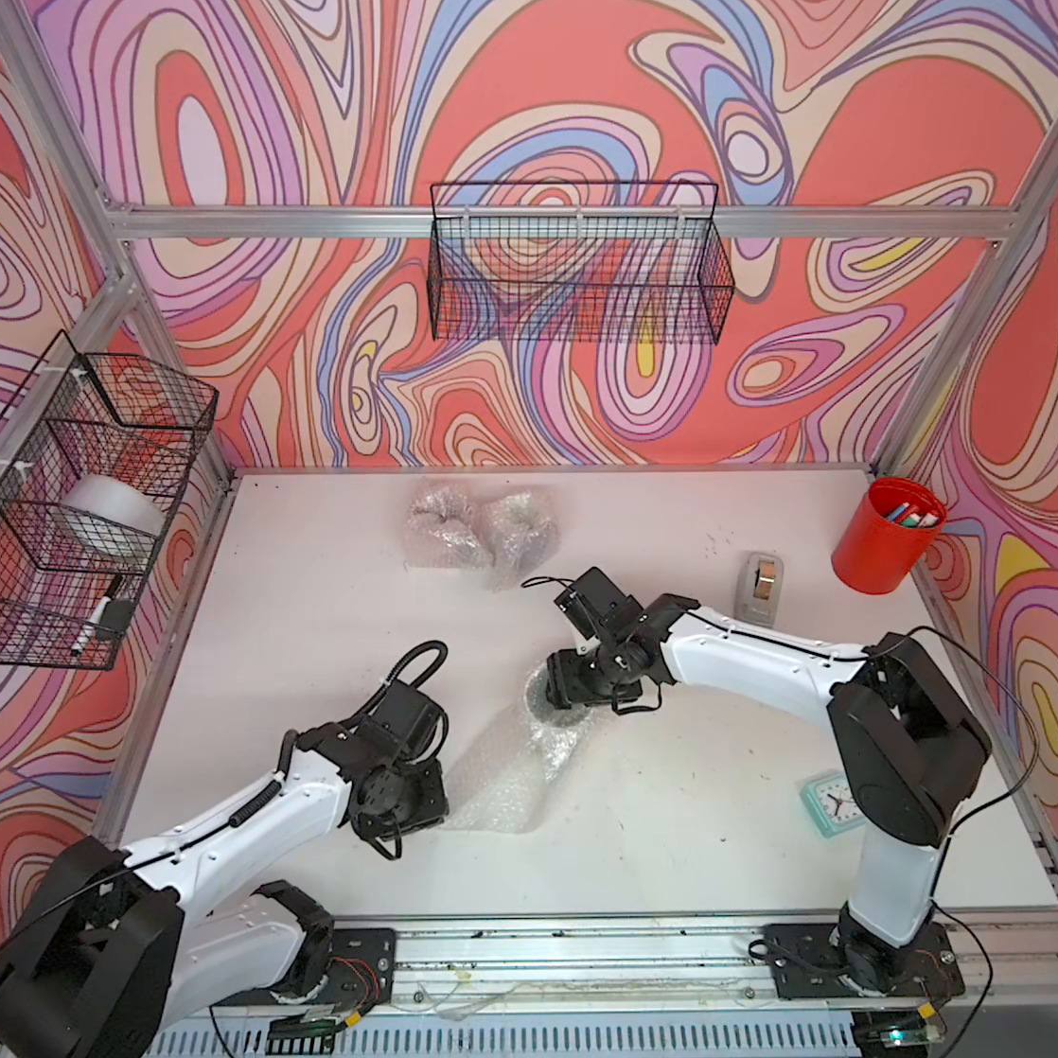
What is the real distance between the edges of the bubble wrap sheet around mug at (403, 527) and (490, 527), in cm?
12.9
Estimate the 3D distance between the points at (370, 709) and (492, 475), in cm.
62.7
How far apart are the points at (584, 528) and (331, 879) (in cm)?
63.0
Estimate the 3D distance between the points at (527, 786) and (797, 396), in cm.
77.3
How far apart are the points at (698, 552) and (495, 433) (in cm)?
40.1
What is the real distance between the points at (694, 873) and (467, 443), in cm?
75.7
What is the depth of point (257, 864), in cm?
51.3
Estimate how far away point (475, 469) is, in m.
1.271
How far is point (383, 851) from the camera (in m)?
0.688
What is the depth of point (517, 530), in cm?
102.0
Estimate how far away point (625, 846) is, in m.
0.831
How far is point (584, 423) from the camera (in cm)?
120.1
